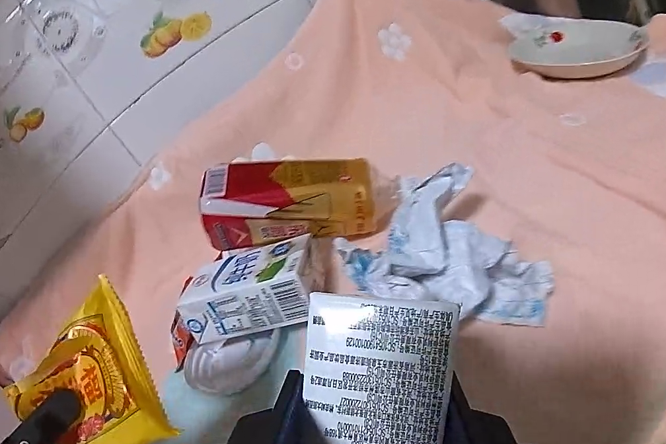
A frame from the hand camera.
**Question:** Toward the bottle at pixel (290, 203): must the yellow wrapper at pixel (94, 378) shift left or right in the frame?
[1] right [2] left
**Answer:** [1]

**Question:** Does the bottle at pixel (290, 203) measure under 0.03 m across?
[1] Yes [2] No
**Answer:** [2]

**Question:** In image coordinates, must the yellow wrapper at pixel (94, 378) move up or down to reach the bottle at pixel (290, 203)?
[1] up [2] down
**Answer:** [1]

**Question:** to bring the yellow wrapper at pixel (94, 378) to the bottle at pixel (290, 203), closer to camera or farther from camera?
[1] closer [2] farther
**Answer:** [2]

